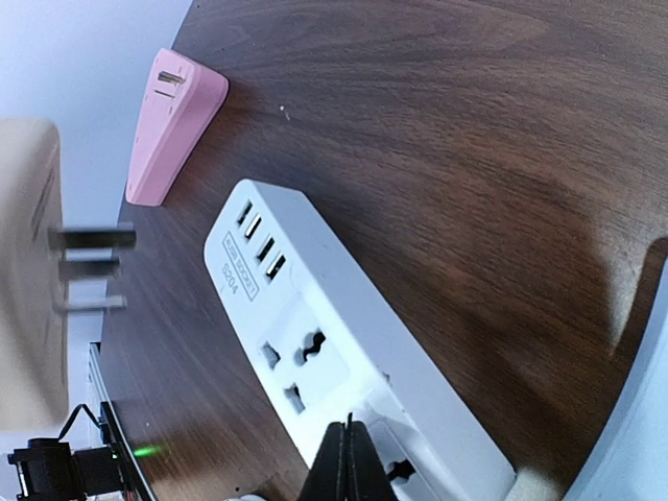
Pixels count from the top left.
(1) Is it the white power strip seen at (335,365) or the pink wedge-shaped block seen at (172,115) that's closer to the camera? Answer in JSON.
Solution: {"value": "white power strip"}
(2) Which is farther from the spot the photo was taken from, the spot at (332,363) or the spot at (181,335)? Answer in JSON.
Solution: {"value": "spot at (181,335)"}
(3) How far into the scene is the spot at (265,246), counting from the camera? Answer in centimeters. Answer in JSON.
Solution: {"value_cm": 13.1}
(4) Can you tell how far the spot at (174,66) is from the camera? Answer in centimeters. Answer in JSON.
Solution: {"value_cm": 23.2}
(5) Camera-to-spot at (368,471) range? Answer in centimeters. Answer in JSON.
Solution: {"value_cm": 6.6}
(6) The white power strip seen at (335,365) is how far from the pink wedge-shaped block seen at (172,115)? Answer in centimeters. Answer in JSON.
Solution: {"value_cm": 20.5}
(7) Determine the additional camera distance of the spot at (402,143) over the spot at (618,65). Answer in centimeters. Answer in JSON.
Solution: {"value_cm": 5.3}
